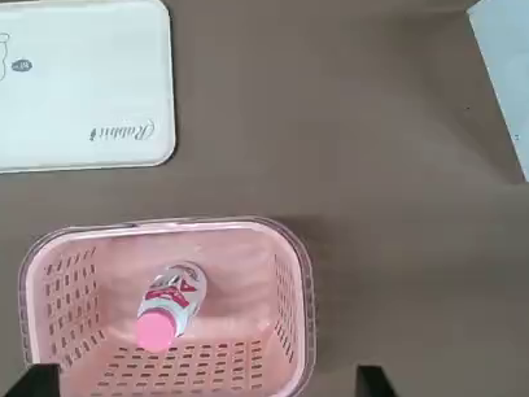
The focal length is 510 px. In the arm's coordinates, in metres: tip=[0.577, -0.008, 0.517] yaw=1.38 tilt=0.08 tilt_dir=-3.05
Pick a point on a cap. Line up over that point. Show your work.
Cap: pixel (156, 324)
Where the gripper would land: (247, 229)
Gap right in the picture ≈ -0.083 m
Gap up in the picture ≈ -0.073 m
Picture right, in the arm's axes = (cos(yaw), sin(yaw)) = (cos(1.38), sin(1.38)) = (0.190, 0.982)
Picture up, in the arm's axes = (-sin(yaw), cos(yaw)) = (-0.982, 0.190)
Move = gap right × picture right + gap up × picture up = -0.083 × (0.190, 0.982) + (-0.073) × (-0.982, 0.190) = (0.056, -0.095) m
New position = tip + move = (0.577, -0.008) + (0.056, -0.095) = (0.633, -0.103) m
Distance to move = √(0.056² + (-0.095)²) = 0.110 m
Lined up before moving (within 0.02 m)? 0.110 ≥ 0.02, so no
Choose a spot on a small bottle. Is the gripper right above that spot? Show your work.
Small bottle: pixel (171, 302)
Where the gripper would land: (247, 229)
Gap right in the picture ≈ -0.073 m
Gap up in the picture ≈ -0.059 m
Picture right, in the arm's axes = (cos(yaw), sin(yaw)) = (cos(1.38), sin(1.38)) = (0.190, 0.982)
Picture up, in the arm's axes = (-sin(yaw), cos(yaw)) = (-0.982, 0.190)
Move = gap right × picture right + gap up × picture up = -0.073 × (0.190, 0.982) + (-0.059) × (-0.982, 0.190) = (0.044, -0.083) m
New position = tip + move = (0.577, -0.008) + (0.044, -0.083) = (0.621, -0.091) m
Distance to move = √(0.044² + (-0.083)²) = 0.094 m
Lined up (within 0.02 m)? 0.094 ≥ 0.02, so no
